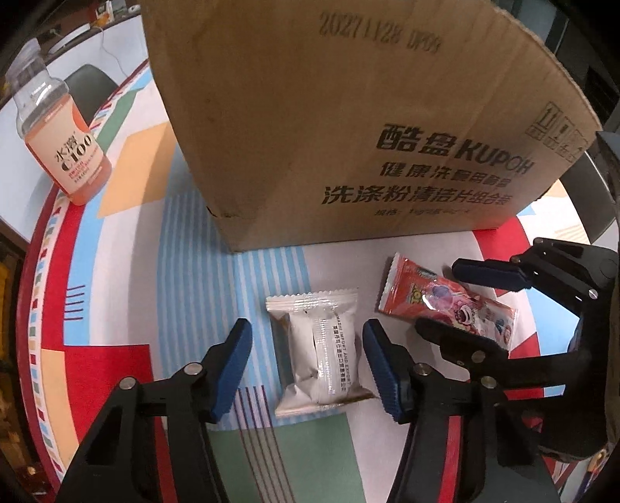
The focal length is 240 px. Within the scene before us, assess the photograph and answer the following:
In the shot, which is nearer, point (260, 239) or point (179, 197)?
point (260, 239)

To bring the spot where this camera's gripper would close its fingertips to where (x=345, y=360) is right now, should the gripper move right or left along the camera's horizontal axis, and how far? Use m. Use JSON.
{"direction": "right", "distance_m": 0.018}

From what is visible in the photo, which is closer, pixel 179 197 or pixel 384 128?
pixel 384 128

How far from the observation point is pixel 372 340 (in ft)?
0.332

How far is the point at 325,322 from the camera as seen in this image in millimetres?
110

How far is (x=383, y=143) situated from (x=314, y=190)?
0.114 ft

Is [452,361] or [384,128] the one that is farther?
[452,361]

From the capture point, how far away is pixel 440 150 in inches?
3.02

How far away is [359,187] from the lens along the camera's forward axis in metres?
0.098

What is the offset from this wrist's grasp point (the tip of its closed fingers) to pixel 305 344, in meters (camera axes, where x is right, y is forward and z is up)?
(0.000, -0.027, -0.002)

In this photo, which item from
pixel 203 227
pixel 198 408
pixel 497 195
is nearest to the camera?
pixel 198 408

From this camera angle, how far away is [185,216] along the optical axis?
0.155 metres

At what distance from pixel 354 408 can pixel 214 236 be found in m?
0.137

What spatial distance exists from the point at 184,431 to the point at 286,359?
0.080m

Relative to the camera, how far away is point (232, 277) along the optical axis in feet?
0.459

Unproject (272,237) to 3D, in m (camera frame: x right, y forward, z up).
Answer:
(-0.019, 0.132, 0.014)

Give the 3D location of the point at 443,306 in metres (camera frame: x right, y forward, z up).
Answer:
(0.085, 0.130, -0.027)

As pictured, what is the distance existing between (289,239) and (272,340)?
0.191ft

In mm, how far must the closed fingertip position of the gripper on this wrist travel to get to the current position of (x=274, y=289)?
28

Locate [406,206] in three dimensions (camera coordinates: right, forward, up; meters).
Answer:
(0.053, 0.117, 0.030)

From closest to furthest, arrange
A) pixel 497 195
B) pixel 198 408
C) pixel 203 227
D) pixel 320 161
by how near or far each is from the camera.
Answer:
1. pixel 198 408
2. pixel 320 161
3. pixel 497 195
4. pixel 203 227

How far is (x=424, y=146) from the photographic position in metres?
0.074

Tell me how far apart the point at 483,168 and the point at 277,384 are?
0.509ft

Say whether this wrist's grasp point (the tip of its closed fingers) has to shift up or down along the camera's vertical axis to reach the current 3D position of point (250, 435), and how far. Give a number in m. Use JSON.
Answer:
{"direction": "down", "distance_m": 0.061}

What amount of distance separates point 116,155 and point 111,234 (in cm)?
11.9

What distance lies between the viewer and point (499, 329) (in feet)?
0.407

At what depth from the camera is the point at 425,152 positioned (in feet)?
0.257
